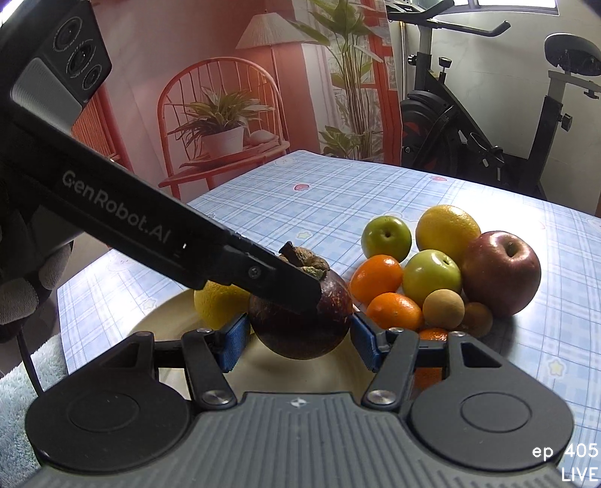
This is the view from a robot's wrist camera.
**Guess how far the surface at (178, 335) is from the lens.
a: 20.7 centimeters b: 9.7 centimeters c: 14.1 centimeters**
a

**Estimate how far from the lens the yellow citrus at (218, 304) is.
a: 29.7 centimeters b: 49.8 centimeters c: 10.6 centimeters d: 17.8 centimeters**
d

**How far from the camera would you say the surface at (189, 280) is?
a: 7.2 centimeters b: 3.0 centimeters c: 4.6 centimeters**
a

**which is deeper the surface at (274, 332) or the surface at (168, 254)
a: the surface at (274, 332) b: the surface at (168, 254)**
a

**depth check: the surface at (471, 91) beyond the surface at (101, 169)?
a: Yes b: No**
a

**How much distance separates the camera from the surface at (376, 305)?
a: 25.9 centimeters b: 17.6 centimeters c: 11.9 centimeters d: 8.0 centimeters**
b

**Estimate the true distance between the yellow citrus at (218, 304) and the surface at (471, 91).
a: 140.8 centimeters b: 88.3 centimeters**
a

